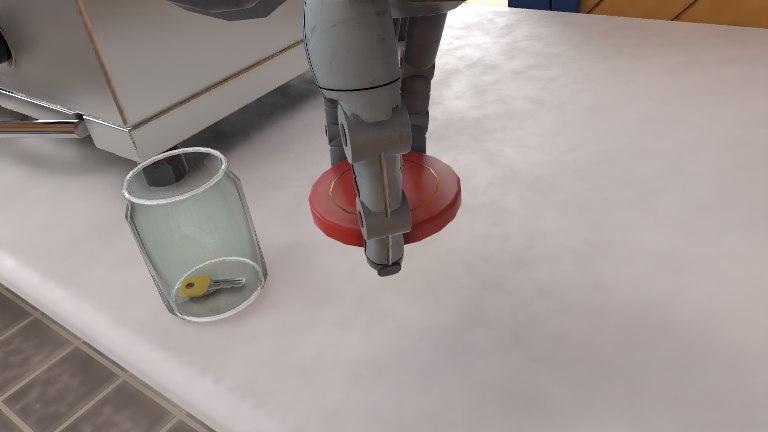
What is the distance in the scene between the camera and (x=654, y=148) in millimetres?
555

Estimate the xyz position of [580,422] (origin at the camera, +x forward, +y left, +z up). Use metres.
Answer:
(0.336, -0.108, -0.114)

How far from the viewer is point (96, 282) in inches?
19.41

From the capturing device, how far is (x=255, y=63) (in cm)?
64.3

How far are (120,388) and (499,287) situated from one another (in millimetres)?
1220

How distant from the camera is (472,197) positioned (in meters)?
0.527

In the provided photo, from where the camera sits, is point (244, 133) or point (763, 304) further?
point (244, 133)

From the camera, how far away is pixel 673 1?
0.857 meters

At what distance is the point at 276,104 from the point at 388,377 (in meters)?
0.453

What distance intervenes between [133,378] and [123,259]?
1017 millimetres

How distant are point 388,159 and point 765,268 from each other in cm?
32.7

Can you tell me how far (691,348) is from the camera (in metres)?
0.367

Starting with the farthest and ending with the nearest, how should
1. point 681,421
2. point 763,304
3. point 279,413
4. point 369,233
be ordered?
point 763,304 > point 279,413 > point 681,421 > point 369,233

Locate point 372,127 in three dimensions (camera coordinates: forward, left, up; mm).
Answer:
(212, 4, 31)

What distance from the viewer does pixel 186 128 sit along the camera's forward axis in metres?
0.593

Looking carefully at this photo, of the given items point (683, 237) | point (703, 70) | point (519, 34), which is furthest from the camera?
point (519, 34)

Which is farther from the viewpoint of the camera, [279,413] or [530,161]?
[530,161]

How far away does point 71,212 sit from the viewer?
58.9cm

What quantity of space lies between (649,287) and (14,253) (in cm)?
52.7

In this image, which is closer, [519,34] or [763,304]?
[763,304]

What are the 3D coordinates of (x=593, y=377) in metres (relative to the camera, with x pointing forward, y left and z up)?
(0.359, -0.124, -0.095)

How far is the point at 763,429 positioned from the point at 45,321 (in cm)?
169.9

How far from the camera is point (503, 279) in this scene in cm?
43.7
